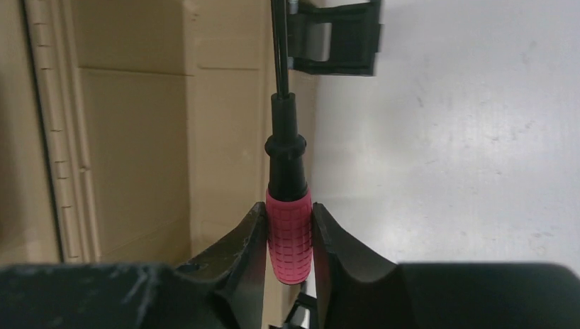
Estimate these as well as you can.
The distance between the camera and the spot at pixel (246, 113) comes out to 40.9 cm.
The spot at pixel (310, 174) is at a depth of 39.4 cm.
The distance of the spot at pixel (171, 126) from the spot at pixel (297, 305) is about 27.9 cm.
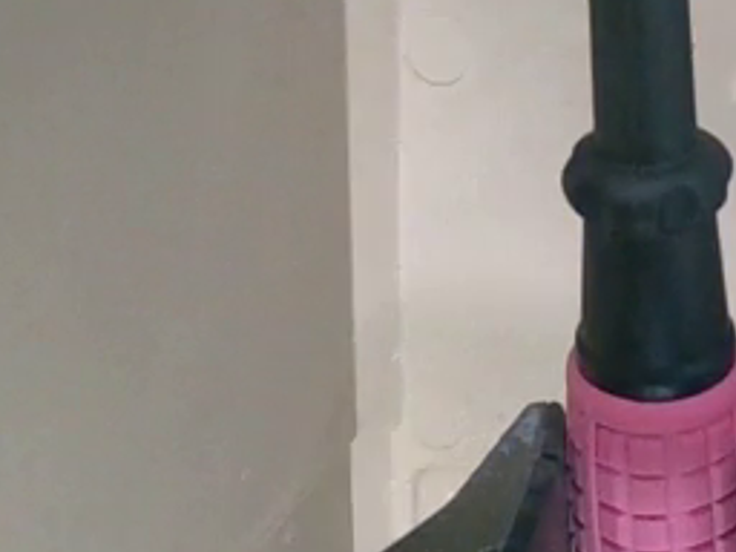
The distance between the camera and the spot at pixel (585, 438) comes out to 12.8 cm.
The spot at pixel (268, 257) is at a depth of 27.4 cm.
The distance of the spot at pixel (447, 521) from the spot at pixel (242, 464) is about 17.6 cm.
